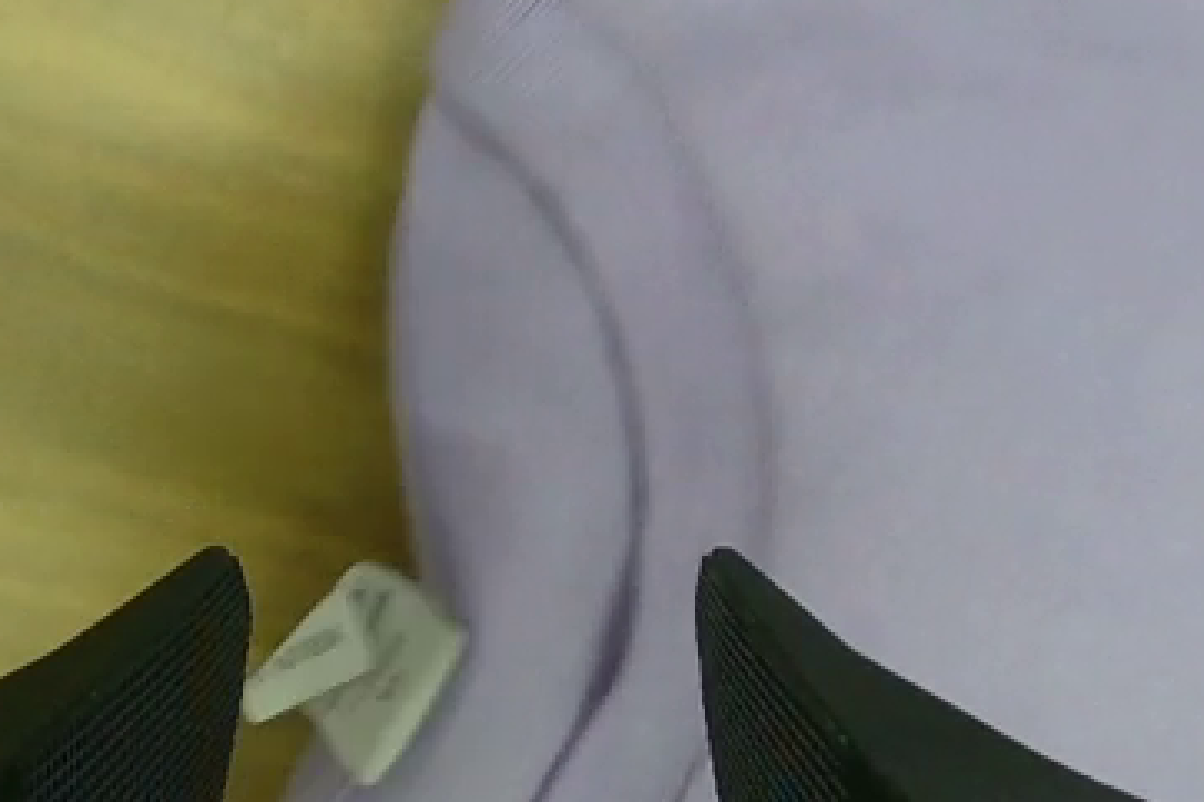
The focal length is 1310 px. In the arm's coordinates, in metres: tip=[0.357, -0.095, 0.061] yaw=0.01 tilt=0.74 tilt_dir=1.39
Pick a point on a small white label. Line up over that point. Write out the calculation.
Small white label: pixel (350, 670)
Going straight down, the gripper lands at: (425, 477)
Offset right in the image ≈ -0.012 m
Offset up in the image ≈ -0.026 m
Image right, in the arm's axes = (cos(yaw), sin(yaw)) = (cos(0.01), sin(0.01)) = (1.000, 0.010)
Image up, in the arm's axes = (-sin(yaw), cos(yaw)) = (-0.010, 1.000)
Move = offset right · image right + offset up · image up = -0.012 · (1.000, 0.010) + (-0.026) · (-0.010, 1.000) = (-0.012, -0.026) m
New position = tip + move = (0.357, -0.095) + (-0.012, -0.026) = (0.345, -0.121) m
Length of the move = √((-0.012)² + (-0.026)²) = 0.029 m
Lined up to begin with (within 0.02 m)? 0.029 ≥ 0.02, so no
